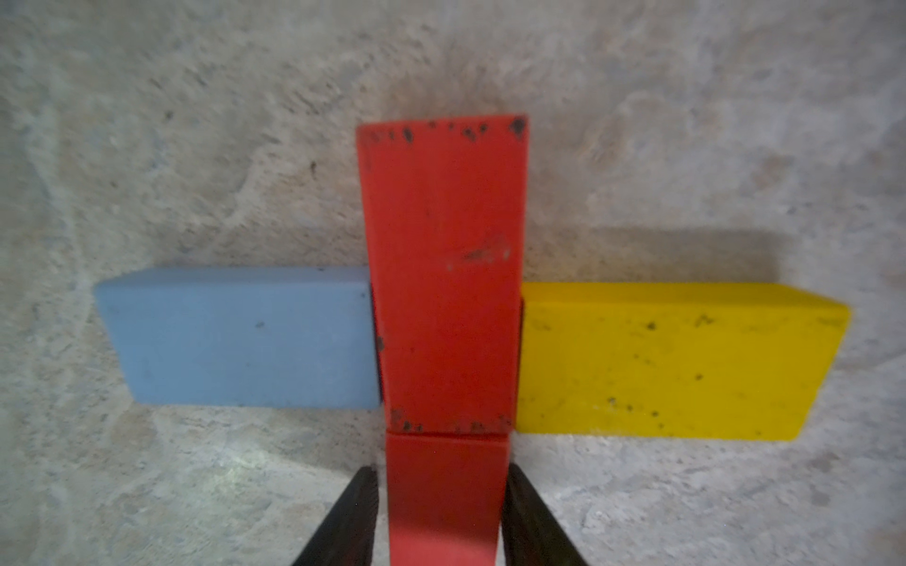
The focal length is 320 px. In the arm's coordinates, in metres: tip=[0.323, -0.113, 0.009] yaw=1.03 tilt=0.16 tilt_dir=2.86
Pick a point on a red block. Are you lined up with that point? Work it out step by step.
Red block: pixel (445, 472)
Where the gripper would land: (440, 475)
Gap right in the image ≈ 0.002 m
Gap up in the image ≈ 0.019 m
Image right, in the arm's axes = (cos(yaw), sin(yaw)) = (cos(1.03), sin(1.03)) = (0.515, 0.857)
Image up, in the arm's axes = (-sin(yaw), cos(yaw)) = (-0.857, 0.515)
Move = gap right × image right + gap up × image up = 0.002 × (0.515, 0.857) + 0.019 × (-0.857, 0.515) = (-0.015, 0.011) m
Target = tip + move = (0.323, -0.113) + (-0.015, 0.011) = (0.308, -0.102) m
Length of the move = √((-0.015)² + 0.011²) = 0.019 m
Lined up (within 0.02 m)? 0.019 < 0.02, so yes
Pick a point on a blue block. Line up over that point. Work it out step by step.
Blue block: pixel (247, 337)
Where the gripper would land: (440, 475)
Gap right in the image ≈ -0.040 m
Gap up in the image ≈ 0.049 m
Image right, in the arm's axes = (cos(yaw), sin(yaw)) = (cos(1.03), sin(1.03)) = (0.515, 0.857)
Image up, in the arm's axes = (-sin(yaw), cos(yaw)) = (-0.857, 0.515)
Move = gap right × image right + gap up × image up = -0.040 × (0.515, 0.857) + 0.049 × (-0.857, 0.515) = (-0.063, -0.009) m
Target = tip + move = (0.323, -0.113) + (-0.063, -0.009) = (0.260, -0.122) m
Length of the move = √((-0.063)² + (-0.009)²) = 0.064 m
Already lined up (within 0.02 m)? 0.064 ≥ 0.02, so no
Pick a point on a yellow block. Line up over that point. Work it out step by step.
Yellow block: pixel (700, 360)
Where the gripper would land: (440, 475)
Gap right in the image ≈ 0.052 m
Gap up in the image ≈ 0.047 m
Image right, in the arm's axes = (cos(yaw), sin(yaw)) = (cos(1.03), sin(1.03)) = (0.515, 0.857)
Image up, in the arm's axes = (-sin(yaw), cos(yaw)) = (-0.857, 0.515)
Move = gap right × image right + gap up × image up = 0.052 × (0.515, 0.857) + 0.047 × (-0.857, 0.515) = (-0.013, 0.069) m
Target = tip + move = (0.323, -0.113) + (-0.013, 0.069) = (0.310, -0.044) m
Length of the move = √((-0.013)² + 0.069²) = 0.070 m
Already lined up (within 0.02 m)? 0.070 ≥ 0.02, so no
